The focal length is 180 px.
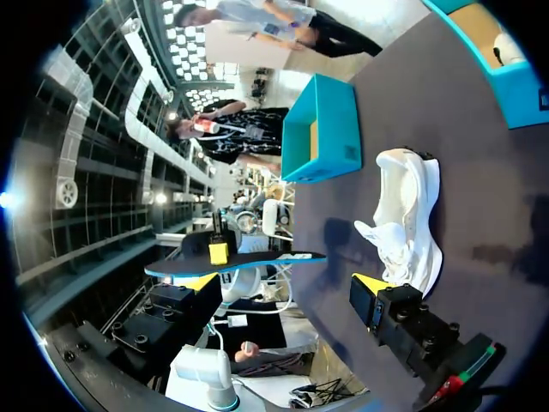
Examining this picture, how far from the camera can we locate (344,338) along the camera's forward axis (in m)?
0.470

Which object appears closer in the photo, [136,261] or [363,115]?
[363,115]

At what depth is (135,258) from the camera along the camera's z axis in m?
4.249

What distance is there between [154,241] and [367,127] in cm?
718.4

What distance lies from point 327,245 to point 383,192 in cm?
40.3

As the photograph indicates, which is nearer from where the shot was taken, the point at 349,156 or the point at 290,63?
the point at 349,156

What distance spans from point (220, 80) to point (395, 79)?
297.23 inches

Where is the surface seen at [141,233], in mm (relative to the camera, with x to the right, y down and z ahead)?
(-5215, 787, 4895)

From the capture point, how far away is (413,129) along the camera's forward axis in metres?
0.283

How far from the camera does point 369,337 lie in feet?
1.193

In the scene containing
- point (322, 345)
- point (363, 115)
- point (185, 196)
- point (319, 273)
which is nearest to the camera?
point (363, 115)

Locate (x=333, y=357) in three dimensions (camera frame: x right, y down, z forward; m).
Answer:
(0.574, 1.803, 1.629)

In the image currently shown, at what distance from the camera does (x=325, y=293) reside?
0.637 m

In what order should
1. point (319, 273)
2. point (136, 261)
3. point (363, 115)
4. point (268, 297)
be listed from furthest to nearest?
point (136, 261)
point (268, 297)
point (319, 273)
point (363, 115)

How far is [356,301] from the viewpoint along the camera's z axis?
99 mm

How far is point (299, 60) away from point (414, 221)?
4.783 m

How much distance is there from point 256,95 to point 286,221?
5.862 meters

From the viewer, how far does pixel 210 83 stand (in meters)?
5.430

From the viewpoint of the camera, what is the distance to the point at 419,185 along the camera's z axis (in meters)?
0.214

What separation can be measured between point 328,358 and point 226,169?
23.583ft

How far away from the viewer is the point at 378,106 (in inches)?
14.80

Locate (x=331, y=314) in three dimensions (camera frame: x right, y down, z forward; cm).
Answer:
(16.6, 38.3, 57.6)

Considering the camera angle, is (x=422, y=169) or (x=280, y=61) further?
(x=280, y=61)
